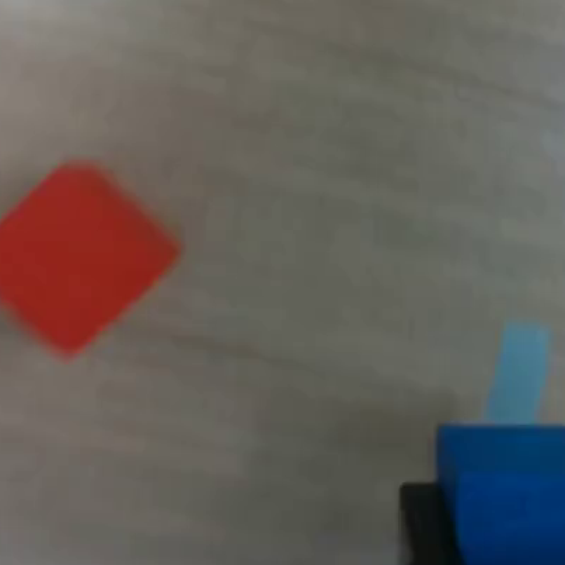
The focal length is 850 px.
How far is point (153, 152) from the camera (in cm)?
17.0
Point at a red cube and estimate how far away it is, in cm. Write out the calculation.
Pixel: (77, 251)
Edges: (20, 204), (124, 309)
Size in pixels = √((124 - 20)² + (309 - 204)²) = 148 px
True size ≈ 2.4 cm
Distance from the camera = focal length × true size / size in pixels = 850 × 2.4 / 148 = 13.8 cm
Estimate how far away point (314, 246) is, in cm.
17.6
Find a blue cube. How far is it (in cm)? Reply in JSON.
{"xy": [536, 506], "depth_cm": 13.0}
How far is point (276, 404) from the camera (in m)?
0.181
